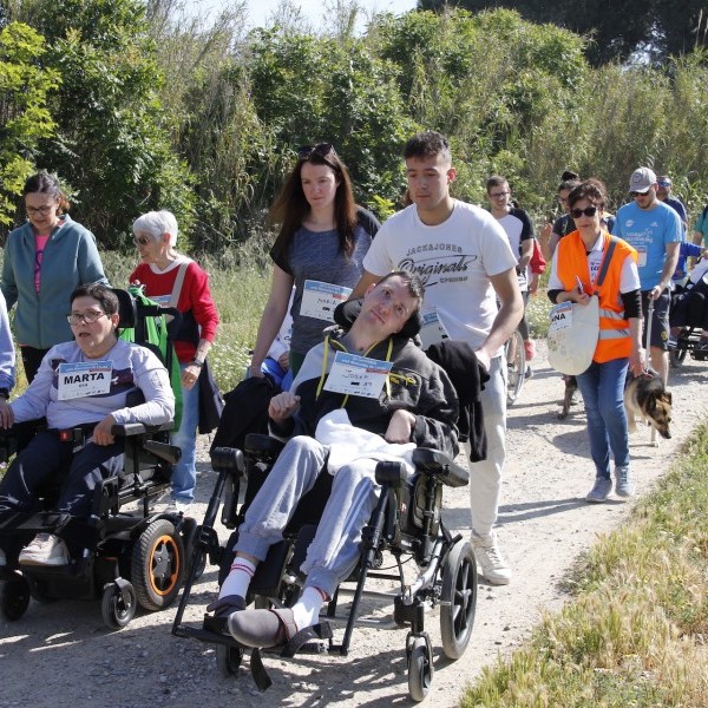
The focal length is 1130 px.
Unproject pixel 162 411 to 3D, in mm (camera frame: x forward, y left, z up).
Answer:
(5520, 933, -278)

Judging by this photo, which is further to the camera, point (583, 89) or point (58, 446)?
point (583, 89)

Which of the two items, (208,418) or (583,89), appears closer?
(208,418)

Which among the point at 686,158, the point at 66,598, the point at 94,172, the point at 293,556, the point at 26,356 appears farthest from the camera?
the point at 686,158

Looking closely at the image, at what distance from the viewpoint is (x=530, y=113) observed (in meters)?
22.8

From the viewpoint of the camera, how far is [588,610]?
478 cm

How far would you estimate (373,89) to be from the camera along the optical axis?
16984 mm

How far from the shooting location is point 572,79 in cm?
2508

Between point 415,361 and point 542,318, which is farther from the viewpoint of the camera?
point 542,318

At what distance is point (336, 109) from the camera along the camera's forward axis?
1678 centimetres

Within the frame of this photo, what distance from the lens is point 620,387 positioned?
7.34 meters

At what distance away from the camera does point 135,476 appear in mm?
5465

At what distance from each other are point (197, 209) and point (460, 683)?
463 inches

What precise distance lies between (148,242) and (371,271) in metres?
1.81

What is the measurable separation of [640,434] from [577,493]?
1.71 metres

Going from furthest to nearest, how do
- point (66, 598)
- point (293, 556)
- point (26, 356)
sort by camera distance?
point (26, 356) > point (66, 598) > point (293, 556)

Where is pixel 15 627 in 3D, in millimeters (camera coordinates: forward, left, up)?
(5145, 1533, -1239)

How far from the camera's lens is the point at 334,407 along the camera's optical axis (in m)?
4.89

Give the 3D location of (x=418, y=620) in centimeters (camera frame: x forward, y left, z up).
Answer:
(429, -24, -101)

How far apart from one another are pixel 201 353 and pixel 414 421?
233 centimetres

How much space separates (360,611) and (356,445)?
1106 mm

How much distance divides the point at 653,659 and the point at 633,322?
3243 mm

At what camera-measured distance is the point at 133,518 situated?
17.3 feet
